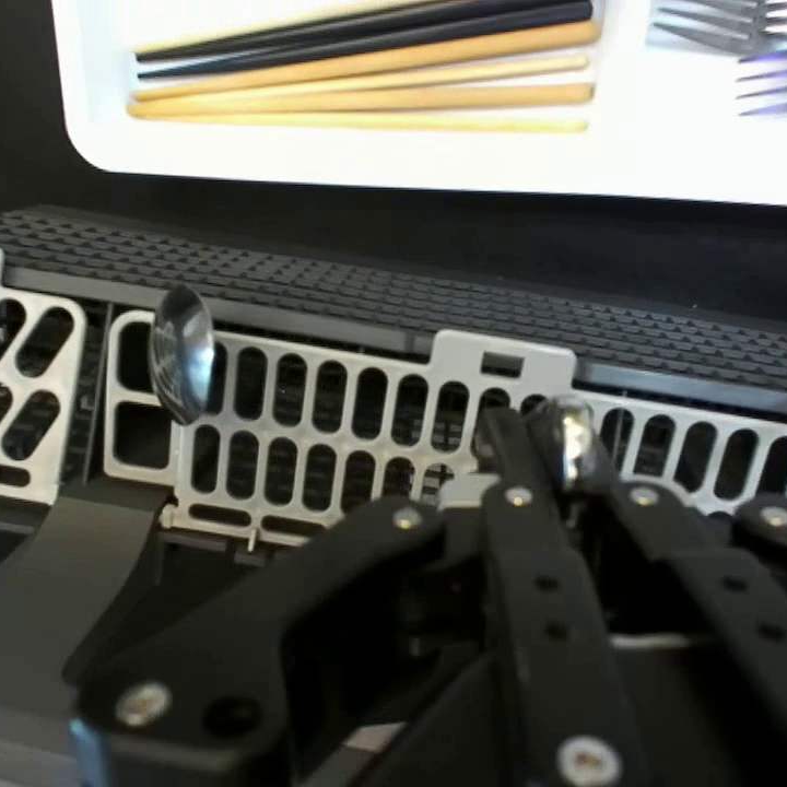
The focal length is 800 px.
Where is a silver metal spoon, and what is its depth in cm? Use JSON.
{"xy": [183, 355], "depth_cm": 21.1}
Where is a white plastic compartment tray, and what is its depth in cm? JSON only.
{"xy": [371, 153], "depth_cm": 34.0}
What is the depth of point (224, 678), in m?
0.089
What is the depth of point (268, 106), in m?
0.348
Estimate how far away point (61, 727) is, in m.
0.079
